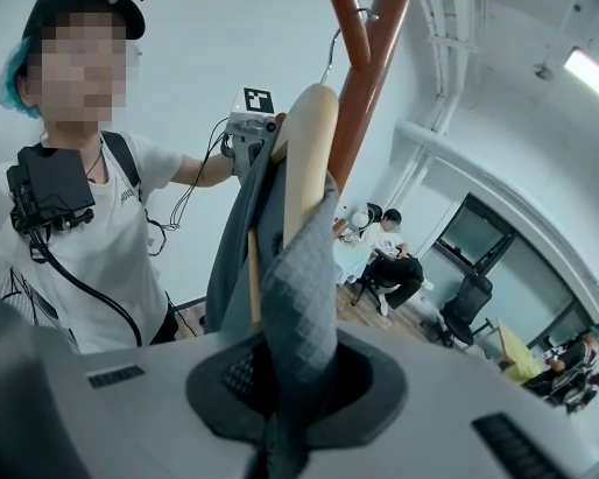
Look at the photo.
- Point to any cloth.
- (301, 309)
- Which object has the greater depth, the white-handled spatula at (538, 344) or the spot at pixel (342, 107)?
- I can't spot any white-handled spatula.
- How far is the spot at pixel (427, 97) located from the spot at pixel (347, 97) (mm)?
- 2441 millimetres.
